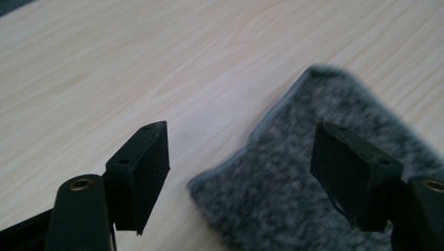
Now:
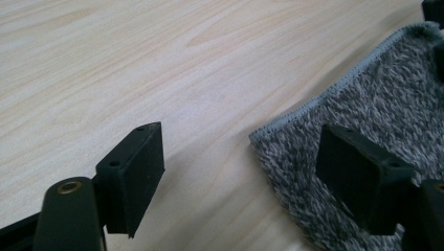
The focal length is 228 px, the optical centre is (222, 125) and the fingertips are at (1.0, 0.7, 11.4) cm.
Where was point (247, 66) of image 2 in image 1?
[203, 107]
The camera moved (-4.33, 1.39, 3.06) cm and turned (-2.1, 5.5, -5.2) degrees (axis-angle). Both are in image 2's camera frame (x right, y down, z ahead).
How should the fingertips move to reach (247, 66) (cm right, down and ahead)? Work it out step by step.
Same point in image 1: (203, 107)
Lens distortion: small
Corrected for the turn = (203, 107) rotated by (2.1, -5.5, 5.2) degrees = (183, 96)
Shift in x = 183 - 247 = -64 px
Pixels from centre = 183 - 222 = -39 px
Depth = (focal length * move right - pixels from centre * move ahead) / shift = (228 * (-4.33) - (-39) * 3.06) / (-64) = (-987.24 - (-119.34)) / (-64) = -867.9 / (-64) = 13.6 cm
Right of the camera = (x - centre x) * depth / focal length = (247 - 222) * 13.6 / 228 = 1.5 cm
Down from the camera = (y - centre y) * depth / focal length = (66 - 125) * 13.6 / 228 = -3.5 cm
From the fingertips = (right, down, depth) - fingertips = (1.5, -3.5, 13.6) - (1.0, 0.7, 11.4) = (0.5, -4.2, 2.2) cm
If I closed now, would that point be between the fingertips? no
